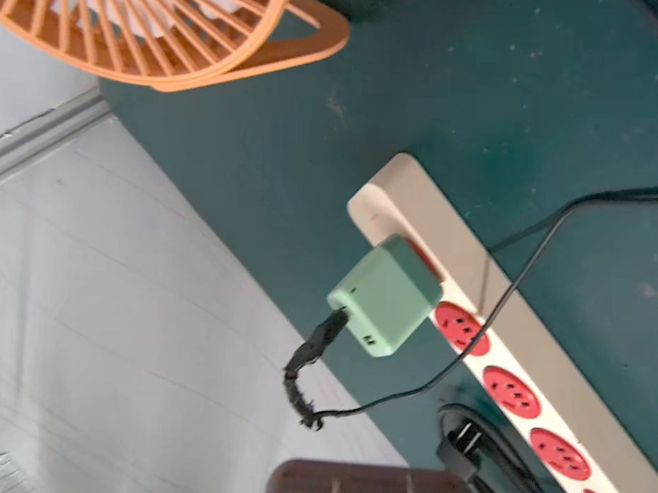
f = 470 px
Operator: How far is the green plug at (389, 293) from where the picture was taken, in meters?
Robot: 0.237 m.
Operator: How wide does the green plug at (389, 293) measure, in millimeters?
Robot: 50 mm.
